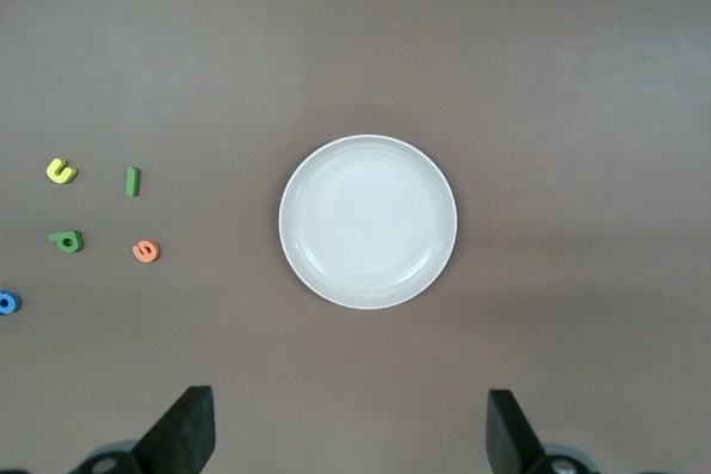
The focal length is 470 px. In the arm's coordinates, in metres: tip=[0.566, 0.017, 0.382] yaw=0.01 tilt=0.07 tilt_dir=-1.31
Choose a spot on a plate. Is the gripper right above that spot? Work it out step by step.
Plate: at (367, 215)
Spot straight below the gripper: (367, 222)
Gap right in the image ~ 0.000 m
Gap up in the image ~ 0.008 m
Image right, in the arm's axes = (cos(yaw), sin(yaw)) = (cos(0.01), sin(0.01)) = (1.000, 0.010)
Image up, in the arm's axes = (-sin(yaw), cos(yaw)) = (-0.010, 1.000)
Move = gap right * image right + gap up * image up = 0.000 * (1.000, 0.010) + 0.008 * (-0.010, 1.000) = (0.000, 0.008) m
Goal = tip + move = (0.566, 0.017) + (0.000, 0.008) = (0.566, 0.025) m
Distance to move = sqrt(0.000**2 + 0.008**2) = 0.008 m
Lined up (within 0.02 m)? 0.008 < 0.02, so yes
